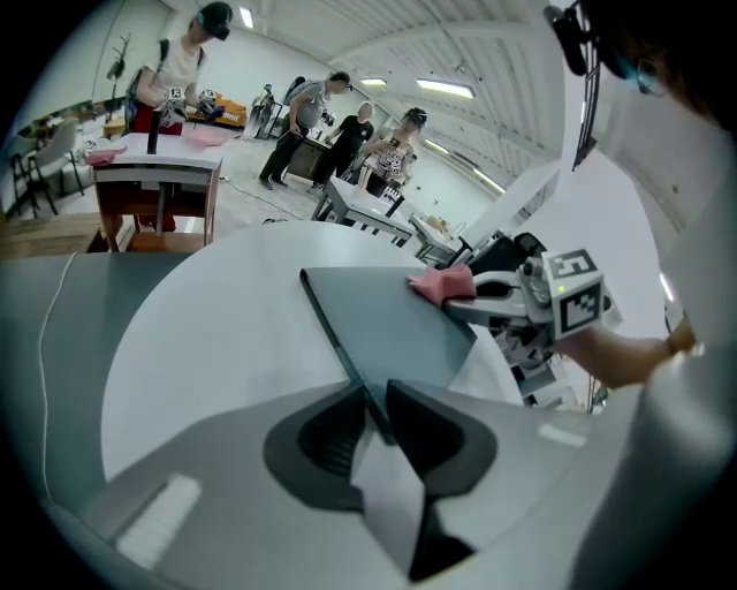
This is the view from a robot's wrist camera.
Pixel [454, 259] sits 145.9 cm from the camera.
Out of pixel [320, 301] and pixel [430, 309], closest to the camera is pixel [320, 301].
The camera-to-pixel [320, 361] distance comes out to 11.1 cm.
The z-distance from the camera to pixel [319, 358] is 11.2 cm.
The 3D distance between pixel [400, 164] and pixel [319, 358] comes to 172.7 cm.
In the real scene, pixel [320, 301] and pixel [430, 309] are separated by 14.1 cm, point to point.
